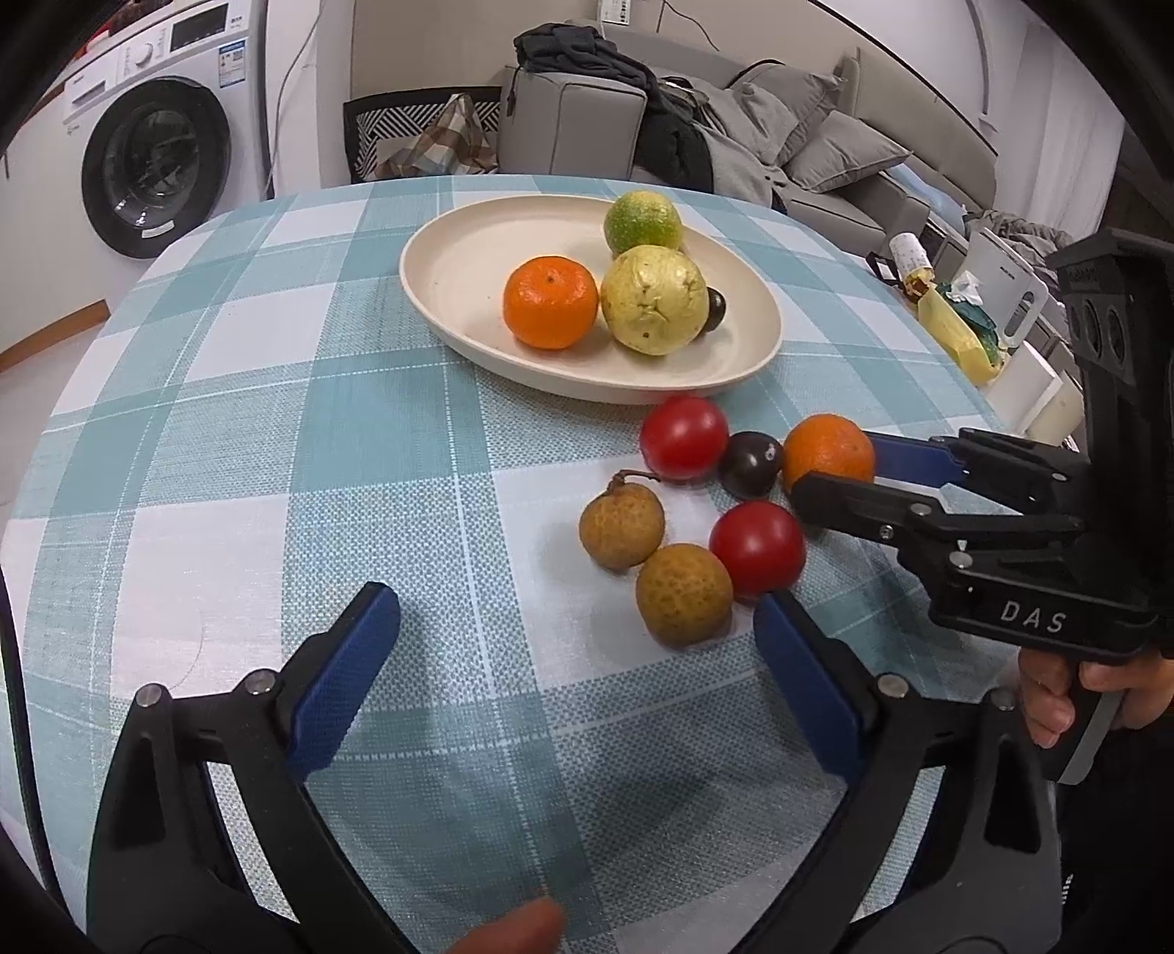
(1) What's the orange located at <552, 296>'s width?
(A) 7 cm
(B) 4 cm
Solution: B
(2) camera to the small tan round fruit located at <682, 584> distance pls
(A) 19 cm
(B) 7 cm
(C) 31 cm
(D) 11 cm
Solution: D
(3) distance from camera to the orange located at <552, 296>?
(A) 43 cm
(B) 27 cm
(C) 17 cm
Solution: C
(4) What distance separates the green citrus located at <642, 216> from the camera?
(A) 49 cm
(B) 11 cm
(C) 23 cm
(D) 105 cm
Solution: C
